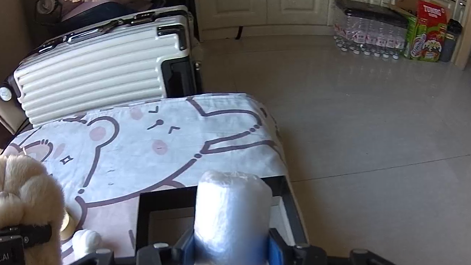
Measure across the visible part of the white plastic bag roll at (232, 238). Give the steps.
Actual size ≈ 3.3 cm
Edge pixels: (194, 236), (267, 241)
Apparent size = √((267 - 194)² + (241 - 236)²) = 73 px
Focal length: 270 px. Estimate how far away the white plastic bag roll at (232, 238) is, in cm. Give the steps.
Distance from the camera = focal length × actual size / apparent size = 270 × 3.3 / 73 = 12.2 cm
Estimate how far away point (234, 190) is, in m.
0.114
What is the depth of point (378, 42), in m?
1.088
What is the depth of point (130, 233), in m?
0.354
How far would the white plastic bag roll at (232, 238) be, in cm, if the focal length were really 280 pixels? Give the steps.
Distance from the camera = focal length × actual size / apparent size = 280 × 3.3 / 73 = 12.7 cm
